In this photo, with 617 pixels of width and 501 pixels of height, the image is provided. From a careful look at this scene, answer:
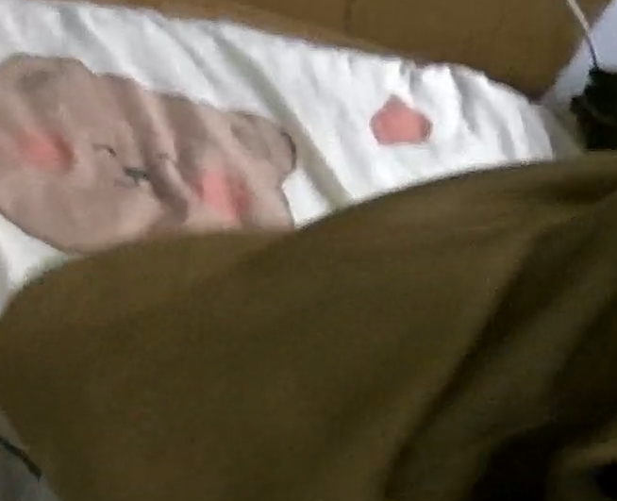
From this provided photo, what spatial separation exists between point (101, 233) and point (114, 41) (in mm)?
208

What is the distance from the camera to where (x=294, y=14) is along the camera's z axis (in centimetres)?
68.7

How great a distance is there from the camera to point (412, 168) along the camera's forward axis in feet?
1.72

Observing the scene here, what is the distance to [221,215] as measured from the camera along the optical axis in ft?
1.33

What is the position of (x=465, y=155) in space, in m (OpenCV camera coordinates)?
(0.129, -0.082, 0.569)

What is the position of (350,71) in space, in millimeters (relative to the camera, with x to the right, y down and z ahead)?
(37, -159, 600)

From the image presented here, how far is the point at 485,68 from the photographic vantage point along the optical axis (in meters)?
0.72

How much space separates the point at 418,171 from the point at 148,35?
23.2cm

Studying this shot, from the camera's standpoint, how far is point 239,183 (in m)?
0.43

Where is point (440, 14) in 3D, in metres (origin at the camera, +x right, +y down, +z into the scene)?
(0.132, -0.245, 0.679)

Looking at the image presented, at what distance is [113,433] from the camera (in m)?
0.18

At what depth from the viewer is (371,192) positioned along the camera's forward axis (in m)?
0.48

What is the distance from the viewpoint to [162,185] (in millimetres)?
406

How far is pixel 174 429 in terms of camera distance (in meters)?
0.18
